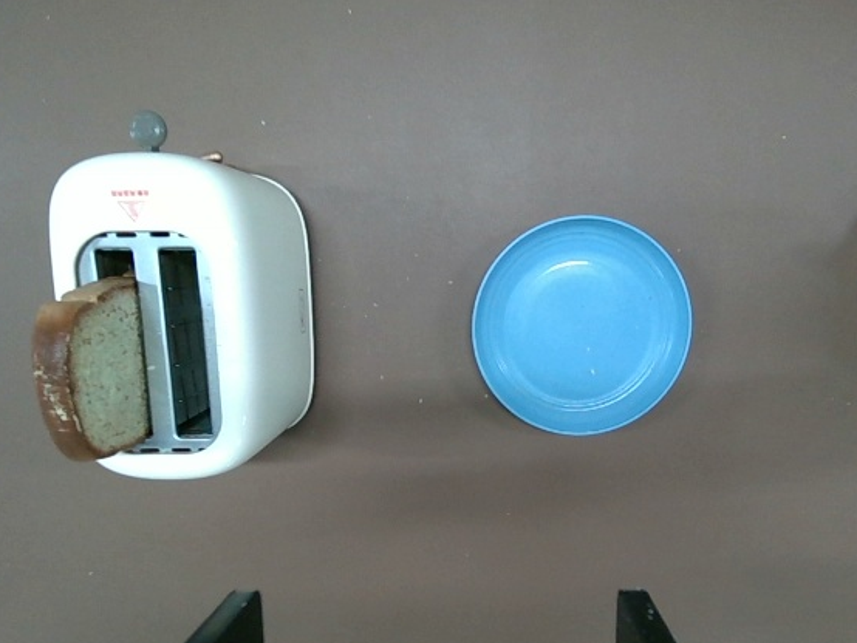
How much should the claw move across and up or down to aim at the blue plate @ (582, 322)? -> The move is 0.104 m to the right and 0.077 m up.
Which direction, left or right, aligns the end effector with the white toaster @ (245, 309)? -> Left, judging by the image.
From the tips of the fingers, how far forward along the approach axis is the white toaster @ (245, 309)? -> Estimated 0.245 m.
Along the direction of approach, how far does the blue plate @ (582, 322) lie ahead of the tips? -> About 0.397 m, forward only.
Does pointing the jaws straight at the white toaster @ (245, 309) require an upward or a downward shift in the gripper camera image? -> Up, in the image.
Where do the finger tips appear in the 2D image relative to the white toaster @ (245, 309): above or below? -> The finger tips appear below the white toaster @ (245, 309) in the 2D image.
